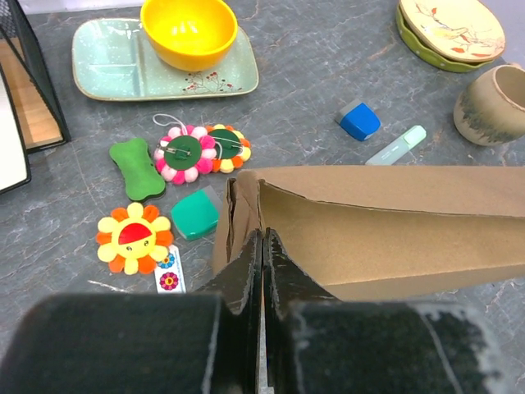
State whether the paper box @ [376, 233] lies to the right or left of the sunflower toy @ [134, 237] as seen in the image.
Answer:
right
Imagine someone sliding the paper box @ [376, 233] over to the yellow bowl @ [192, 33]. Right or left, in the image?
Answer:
left
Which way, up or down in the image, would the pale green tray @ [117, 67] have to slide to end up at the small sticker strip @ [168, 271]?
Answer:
down
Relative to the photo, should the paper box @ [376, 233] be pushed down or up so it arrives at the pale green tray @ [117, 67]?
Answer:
up
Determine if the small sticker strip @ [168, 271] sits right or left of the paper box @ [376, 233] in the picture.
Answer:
left
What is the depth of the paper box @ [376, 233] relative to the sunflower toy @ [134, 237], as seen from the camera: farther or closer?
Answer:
closer
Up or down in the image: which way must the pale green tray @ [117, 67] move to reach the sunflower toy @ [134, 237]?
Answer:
down
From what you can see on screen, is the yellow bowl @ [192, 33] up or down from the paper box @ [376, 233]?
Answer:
up
